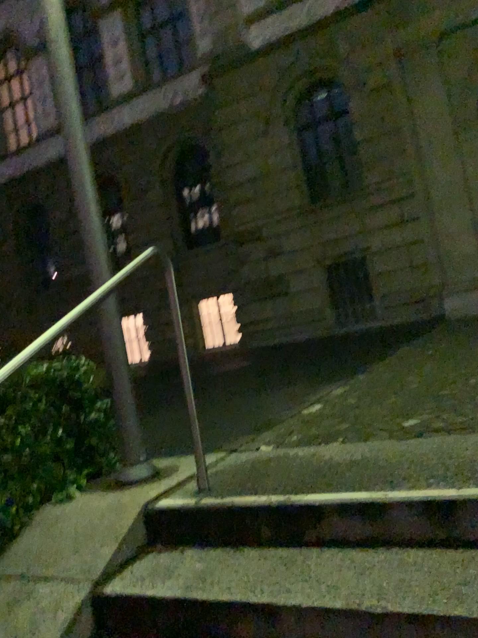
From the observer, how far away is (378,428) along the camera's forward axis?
96.7 inches

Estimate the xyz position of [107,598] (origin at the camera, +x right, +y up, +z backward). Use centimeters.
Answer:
(-43, -93, -173)

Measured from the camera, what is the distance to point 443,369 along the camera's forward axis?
3590 mm

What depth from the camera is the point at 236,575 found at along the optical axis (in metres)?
1.61

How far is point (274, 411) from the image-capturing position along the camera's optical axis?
345 centimetres

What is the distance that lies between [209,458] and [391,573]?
3.54 feet

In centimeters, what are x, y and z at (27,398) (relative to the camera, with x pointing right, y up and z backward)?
(-98, -40, -247)

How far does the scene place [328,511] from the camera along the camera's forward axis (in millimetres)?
1741

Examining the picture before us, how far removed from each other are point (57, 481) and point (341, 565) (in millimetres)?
1438

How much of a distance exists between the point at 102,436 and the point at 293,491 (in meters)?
1.28

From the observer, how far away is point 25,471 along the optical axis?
232 centimetres

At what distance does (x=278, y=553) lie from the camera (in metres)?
1.69

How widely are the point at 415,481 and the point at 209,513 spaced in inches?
29.0

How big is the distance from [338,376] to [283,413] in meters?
1.33

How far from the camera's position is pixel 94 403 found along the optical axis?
9.08 feet

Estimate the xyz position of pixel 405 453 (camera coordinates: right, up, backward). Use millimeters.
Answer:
(631, -531, -1991)

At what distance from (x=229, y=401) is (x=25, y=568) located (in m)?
2.36

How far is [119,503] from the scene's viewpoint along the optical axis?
2084 millimetres
